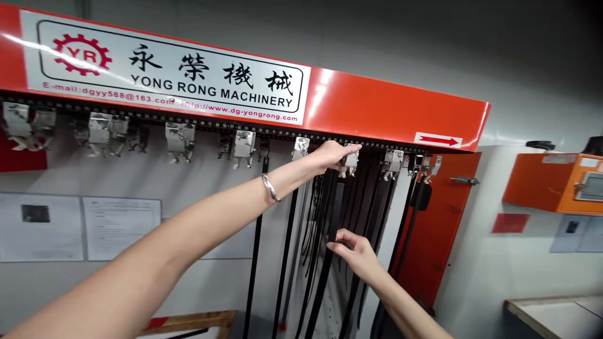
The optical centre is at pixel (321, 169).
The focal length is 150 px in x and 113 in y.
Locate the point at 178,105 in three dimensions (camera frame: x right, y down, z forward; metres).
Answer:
(-0.240, -0.142, 0.254)

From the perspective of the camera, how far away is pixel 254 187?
0.196 meters

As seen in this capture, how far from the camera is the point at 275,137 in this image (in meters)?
0.415

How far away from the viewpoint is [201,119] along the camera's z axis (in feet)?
0.916

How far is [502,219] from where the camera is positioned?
2.673 ft

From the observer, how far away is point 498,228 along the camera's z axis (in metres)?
0.817

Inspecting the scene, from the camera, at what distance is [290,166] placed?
0.714 ft

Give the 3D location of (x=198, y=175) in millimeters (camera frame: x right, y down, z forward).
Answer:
(-428, 28, 529)

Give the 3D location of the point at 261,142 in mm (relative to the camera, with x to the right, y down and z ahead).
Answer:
(-168, -100, 426)

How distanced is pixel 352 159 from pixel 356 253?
22.6 cm

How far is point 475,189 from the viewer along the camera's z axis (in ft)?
2.750

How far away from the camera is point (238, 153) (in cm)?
26.3

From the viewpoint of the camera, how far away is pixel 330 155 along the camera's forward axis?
0.783 feet
